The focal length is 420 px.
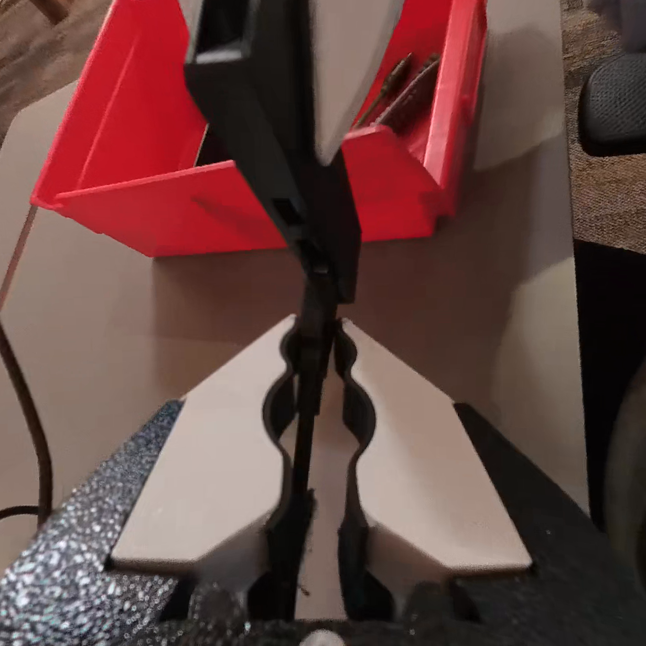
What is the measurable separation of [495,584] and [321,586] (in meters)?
0.20

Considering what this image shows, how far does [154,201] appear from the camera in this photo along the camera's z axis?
285 mm

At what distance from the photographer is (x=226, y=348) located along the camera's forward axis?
1.039 ft

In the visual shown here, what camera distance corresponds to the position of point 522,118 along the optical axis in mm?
281

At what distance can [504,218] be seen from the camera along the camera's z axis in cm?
25.9

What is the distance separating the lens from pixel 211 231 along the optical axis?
32.1 centimetres

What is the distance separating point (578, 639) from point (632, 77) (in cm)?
33.4

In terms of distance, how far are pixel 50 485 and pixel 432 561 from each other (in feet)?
1.25

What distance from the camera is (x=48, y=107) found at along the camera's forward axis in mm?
655

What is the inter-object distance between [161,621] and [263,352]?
0.07m

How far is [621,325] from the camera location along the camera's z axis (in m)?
0.32

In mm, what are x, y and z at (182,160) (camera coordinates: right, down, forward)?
(-139, -156, 431)

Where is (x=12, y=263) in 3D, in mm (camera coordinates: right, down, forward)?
(-384, -70, 525)

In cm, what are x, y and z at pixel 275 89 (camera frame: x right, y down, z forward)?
(-0.8, -3.8, 7.4)

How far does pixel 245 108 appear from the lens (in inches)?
2.82

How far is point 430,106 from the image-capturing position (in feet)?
1.04
